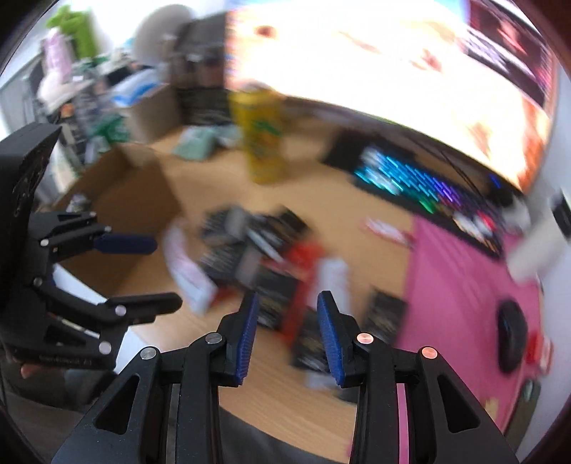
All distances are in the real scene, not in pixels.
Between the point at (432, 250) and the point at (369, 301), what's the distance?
Approximately 0.141m.
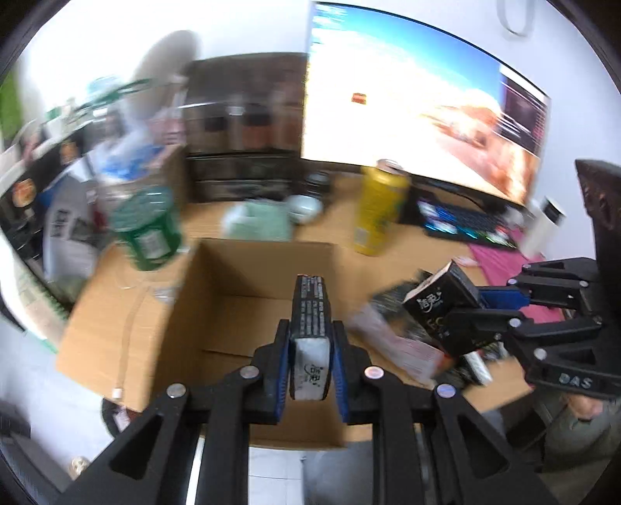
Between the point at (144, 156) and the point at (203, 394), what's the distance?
Approximately 0.440m.
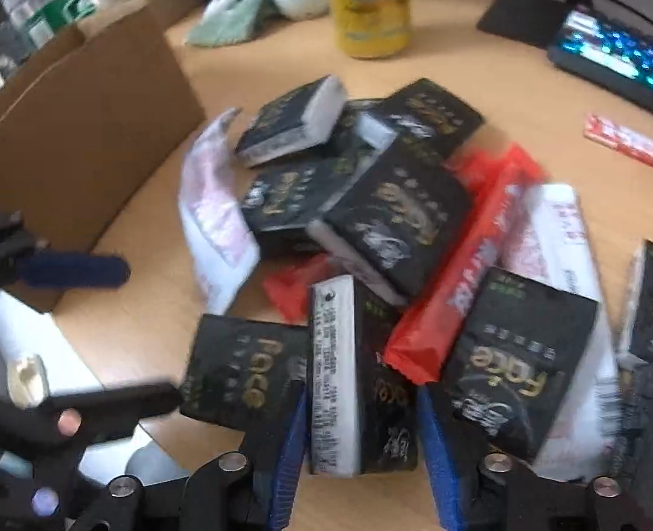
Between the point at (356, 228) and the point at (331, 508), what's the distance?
Approximately 0.110m.
